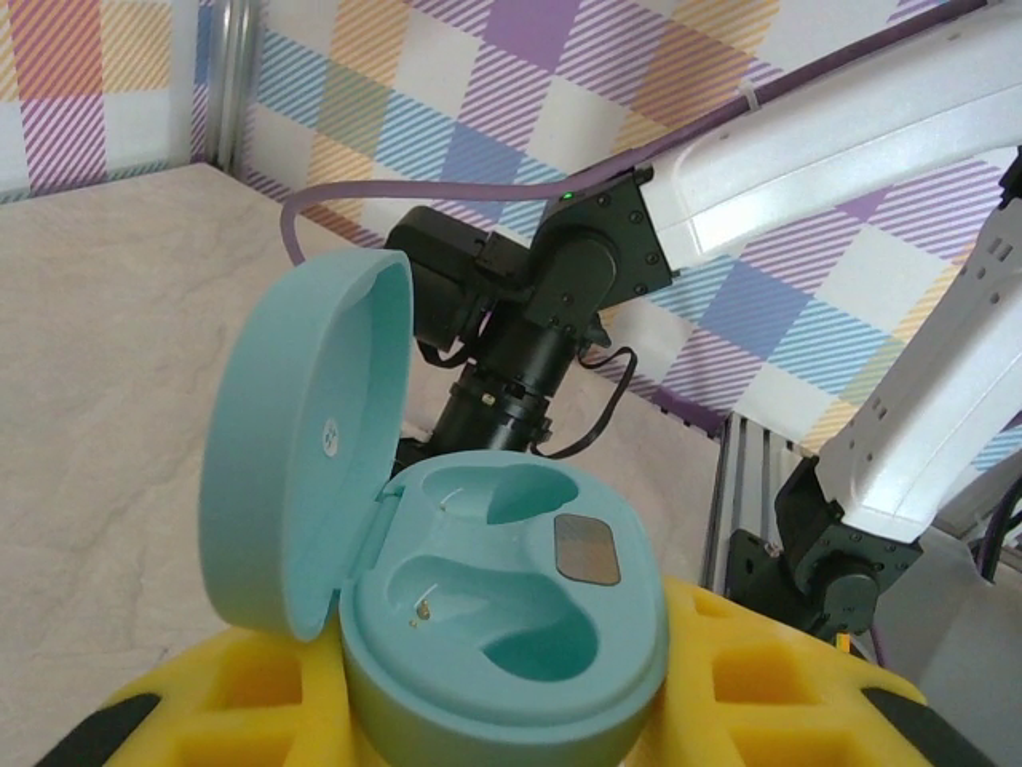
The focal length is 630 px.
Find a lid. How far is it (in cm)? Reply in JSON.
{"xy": [310, 398], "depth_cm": 5.7}
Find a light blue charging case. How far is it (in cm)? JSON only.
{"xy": [491, 579], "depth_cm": 7.8}
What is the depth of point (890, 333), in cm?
65.2
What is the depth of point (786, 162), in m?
0.282
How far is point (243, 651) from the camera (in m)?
0.069
